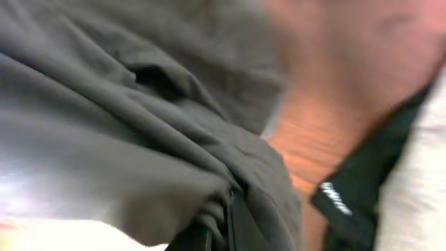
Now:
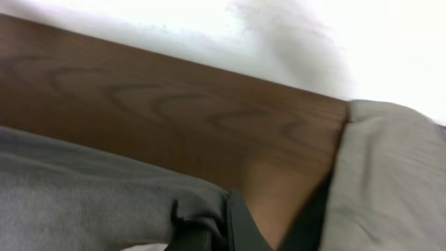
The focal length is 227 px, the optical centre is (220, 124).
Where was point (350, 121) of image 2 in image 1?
out of view
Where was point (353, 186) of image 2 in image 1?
out of view
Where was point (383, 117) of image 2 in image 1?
out of view
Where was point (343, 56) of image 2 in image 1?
out of view
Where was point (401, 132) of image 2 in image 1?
out of view
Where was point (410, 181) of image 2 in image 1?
out of view
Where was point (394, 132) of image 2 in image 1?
out of view
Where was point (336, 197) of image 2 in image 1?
[436, 117]
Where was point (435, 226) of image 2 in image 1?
out of view
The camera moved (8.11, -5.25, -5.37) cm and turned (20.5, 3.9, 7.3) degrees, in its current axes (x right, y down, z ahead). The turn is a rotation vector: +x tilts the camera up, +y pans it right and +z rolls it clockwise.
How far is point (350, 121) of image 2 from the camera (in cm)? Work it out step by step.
In image 1: out of view, so can't triangulate
Depth by eye ~ 41.0 cm
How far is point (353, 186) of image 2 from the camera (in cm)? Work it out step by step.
In image 1: out of view, so can't triangulate
Depth by eye ~ 35.4 cm
